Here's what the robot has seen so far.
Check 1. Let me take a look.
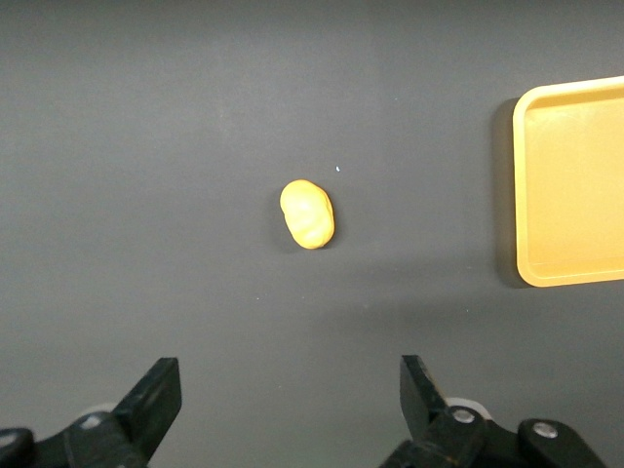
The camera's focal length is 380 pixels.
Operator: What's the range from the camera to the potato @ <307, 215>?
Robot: Roughly 48.0 centimetres.
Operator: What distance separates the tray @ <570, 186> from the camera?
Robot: Roughly 51.1 centimetres.
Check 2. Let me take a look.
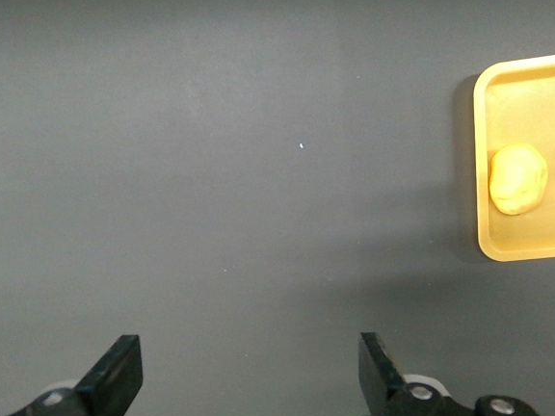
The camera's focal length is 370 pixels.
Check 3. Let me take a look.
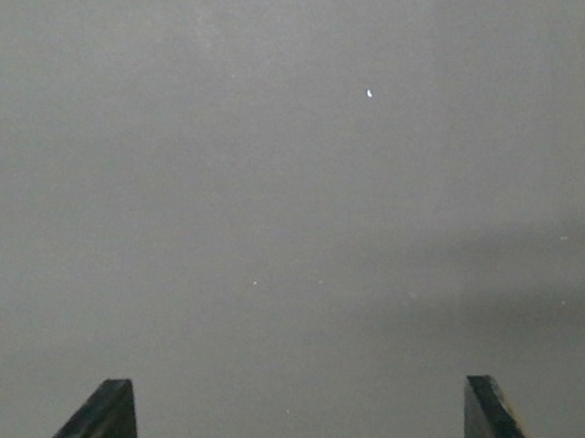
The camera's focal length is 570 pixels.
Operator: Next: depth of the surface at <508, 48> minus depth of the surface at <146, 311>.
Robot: Roughly -10.4 centimetres.
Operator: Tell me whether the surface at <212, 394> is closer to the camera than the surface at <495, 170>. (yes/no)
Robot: No.
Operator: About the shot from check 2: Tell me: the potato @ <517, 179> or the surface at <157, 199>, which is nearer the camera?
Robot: The potato @ <517, 179>.
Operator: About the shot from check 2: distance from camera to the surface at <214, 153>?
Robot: Roughly 54.4 centimetres.
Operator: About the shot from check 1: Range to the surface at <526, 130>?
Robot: Roughly 50.2 centimetres.
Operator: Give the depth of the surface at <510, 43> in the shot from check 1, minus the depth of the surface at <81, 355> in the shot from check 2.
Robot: -12.0 centimetres.
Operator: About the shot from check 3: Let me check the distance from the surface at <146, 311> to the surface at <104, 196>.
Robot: Roughly 12.6 centimetres.
